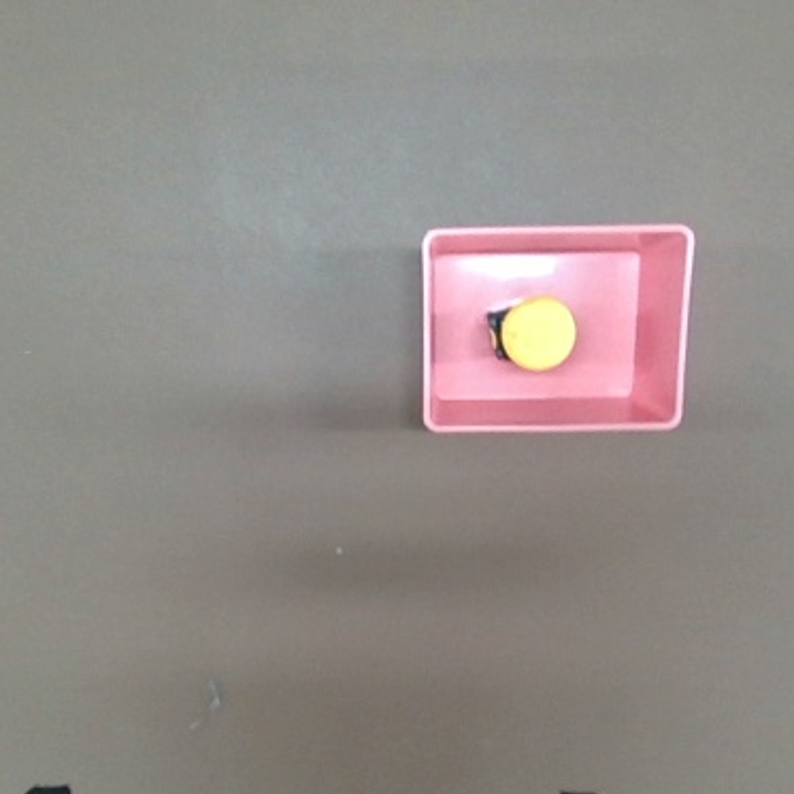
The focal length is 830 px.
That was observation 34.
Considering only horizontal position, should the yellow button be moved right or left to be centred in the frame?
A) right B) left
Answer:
B
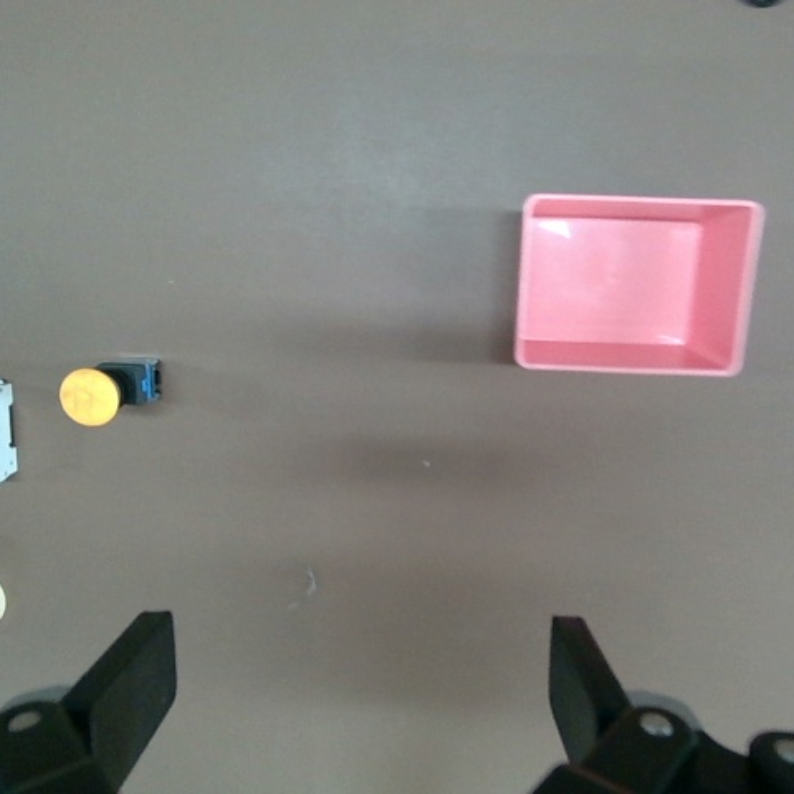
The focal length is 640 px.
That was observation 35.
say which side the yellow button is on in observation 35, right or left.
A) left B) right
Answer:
A
